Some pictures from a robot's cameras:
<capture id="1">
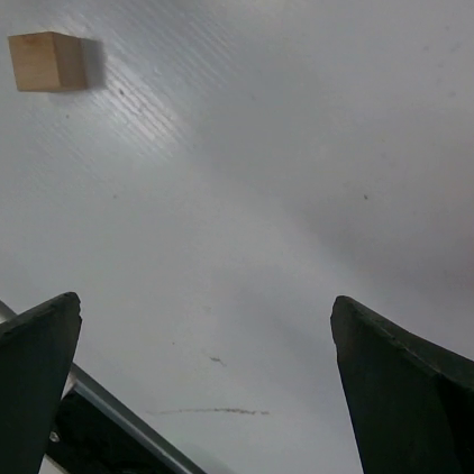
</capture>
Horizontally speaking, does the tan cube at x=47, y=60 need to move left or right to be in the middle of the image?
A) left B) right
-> B)
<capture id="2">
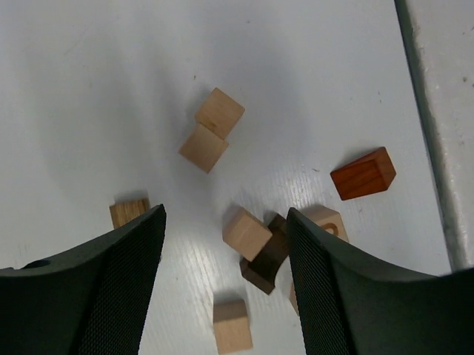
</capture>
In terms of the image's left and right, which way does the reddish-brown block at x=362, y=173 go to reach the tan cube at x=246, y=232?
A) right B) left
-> B)
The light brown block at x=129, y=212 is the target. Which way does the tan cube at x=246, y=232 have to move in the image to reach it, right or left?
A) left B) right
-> A)
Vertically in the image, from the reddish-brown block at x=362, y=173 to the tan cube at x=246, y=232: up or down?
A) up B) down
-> B)
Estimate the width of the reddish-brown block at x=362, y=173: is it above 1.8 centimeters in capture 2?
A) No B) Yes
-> B)
